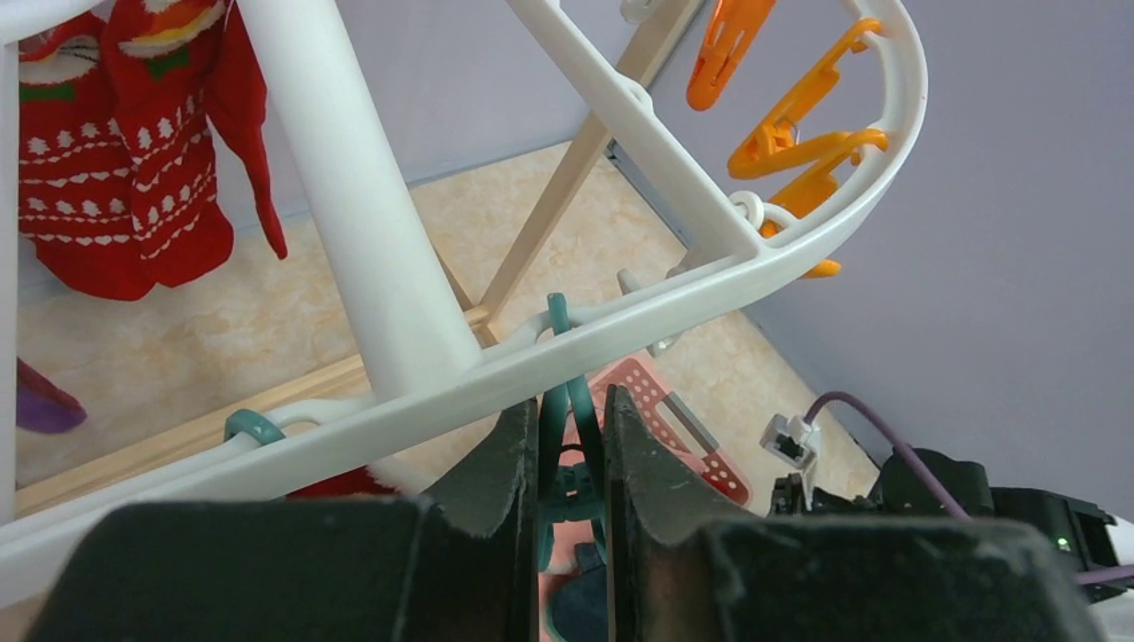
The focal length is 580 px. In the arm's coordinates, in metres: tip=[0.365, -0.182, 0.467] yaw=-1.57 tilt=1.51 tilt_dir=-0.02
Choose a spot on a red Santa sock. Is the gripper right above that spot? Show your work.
Red Santa sock: at (76, 226)
Going straight down, the gripper lands at: (576, 396)
Gap right in the picture ≈ -0.262 m
Gap up in the picture ≈ 0.213 m
Picture right, in the arm's axes = (cos(yaw), sin(yaw)) = (cos(-1.57), sin(-1.57)) = (0.001, -1.000)
Picture up, in the arm's axes = (-sin(yaw), cos(yaw)) = (1.000, 0.001)
Move = gap right * picture right + gap up * picture up = -0.262 * (0.001, -1.000) + 0.213 * (1.000, 0.001) = (0.213, 0.262) m
Target = tip + move = (0.365, -0.182) + (0.213, 0.262) = (0.578, 0.080) m
Length of the move = sqrt(0.213^2 + 0.262^2) = 0.338 m
Lined up (within 0.02 m)? 0.338 >= 0.02, so no
